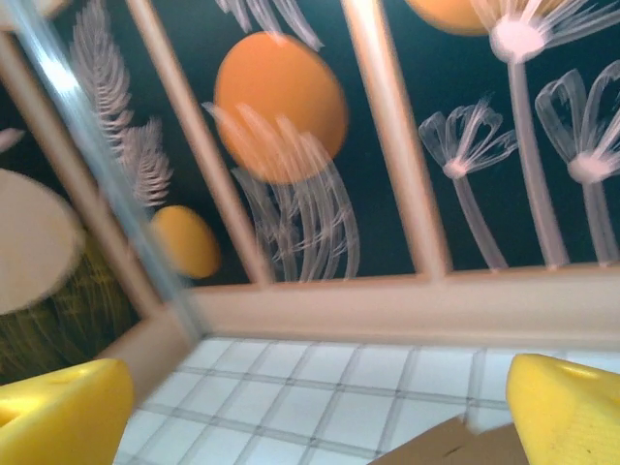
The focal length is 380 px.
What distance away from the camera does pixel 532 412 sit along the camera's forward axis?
0.083 metres

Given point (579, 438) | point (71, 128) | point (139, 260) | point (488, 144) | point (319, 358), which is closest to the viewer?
point (579, 438)

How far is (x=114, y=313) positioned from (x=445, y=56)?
76.4cm

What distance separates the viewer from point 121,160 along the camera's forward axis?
810 mm

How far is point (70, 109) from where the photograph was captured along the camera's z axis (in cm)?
75.3

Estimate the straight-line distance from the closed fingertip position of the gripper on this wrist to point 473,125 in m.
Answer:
0.467

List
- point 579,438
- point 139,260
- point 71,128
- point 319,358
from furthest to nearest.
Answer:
point 139,260 > point 71,128 > point 319,358 > point 579,438

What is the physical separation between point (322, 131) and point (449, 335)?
388mm

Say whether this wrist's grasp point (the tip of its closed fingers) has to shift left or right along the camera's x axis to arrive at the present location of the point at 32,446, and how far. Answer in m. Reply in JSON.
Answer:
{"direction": "left", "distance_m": 0.048}

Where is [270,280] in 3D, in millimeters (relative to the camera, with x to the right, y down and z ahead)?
(-79, 89, 774)

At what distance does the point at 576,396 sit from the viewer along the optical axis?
0.070 m

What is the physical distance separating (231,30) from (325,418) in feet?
1.943

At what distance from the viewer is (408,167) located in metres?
0.539

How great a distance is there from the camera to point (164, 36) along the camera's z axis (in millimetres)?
621

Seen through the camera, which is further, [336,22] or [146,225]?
[146,225]

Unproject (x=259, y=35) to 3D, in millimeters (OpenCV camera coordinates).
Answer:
(-73, -289, 547)

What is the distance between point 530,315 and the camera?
55.4 cm

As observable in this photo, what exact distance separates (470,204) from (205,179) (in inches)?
18.45

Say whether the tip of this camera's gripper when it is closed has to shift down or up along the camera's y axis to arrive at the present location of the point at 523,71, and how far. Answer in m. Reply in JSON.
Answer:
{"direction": "up", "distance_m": 0.221}

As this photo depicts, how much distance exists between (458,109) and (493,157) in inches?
2.95

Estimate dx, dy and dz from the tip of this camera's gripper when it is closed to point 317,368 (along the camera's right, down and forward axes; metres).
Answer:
(0.011, 0.197, 0.577)

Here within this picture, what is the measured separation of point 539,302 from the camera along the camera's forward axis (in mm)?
541

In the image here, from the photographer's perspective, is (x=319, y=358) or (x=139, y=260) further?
(x=139, y=260)

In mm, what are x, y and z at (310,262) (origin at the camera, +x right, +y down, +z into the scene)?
(1, 47, 703)

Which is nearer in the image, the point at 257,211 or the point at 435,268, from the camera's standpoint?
the point at 435,268

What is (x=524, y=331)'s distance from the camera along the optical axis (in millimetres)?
568

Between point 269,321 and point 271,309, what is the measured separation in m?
0.036
